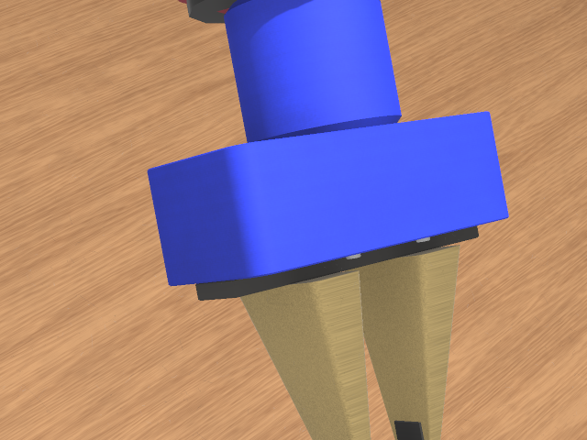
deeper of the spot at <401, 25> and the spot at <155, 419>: the spot at <401, 25>
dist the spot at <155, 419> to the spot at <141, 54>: 73 centimetres
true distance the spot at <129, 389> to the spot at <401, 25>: 100 centimetres
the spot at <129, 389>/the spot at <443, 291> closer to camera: the spot at <443, 291>
